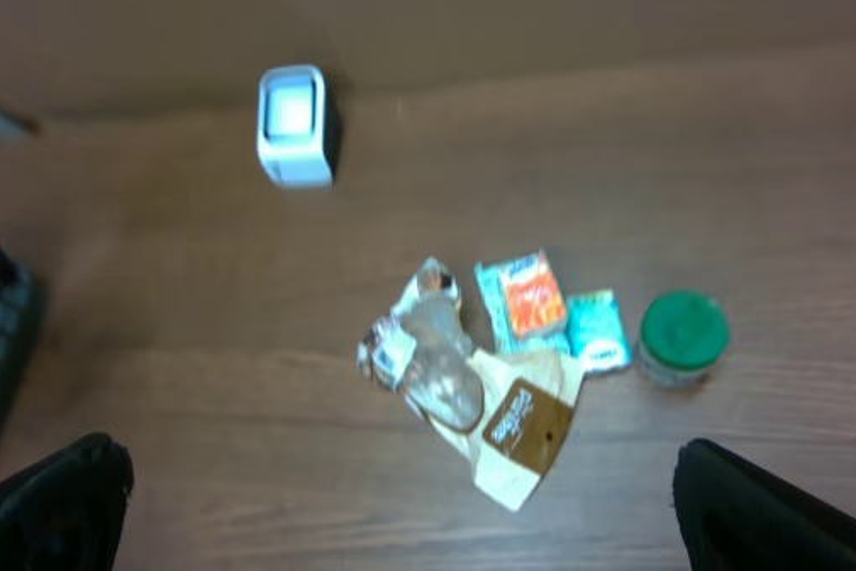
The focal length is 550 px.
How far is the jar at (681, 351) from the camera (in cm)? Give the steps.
Real size: about 8.3 cm
Edges: (676, 385), (692, 290)
Size in the image = sqrt((692 - 676)^2 + (385 - 290)^2) = 96 px
Distance = focal length * real size / size in the image = 550 * 8.3 / 96 = 47.6 cm
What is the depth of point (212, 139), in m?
0.809
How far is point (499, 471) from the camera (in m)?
0.497
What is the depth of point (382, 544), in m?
0.520
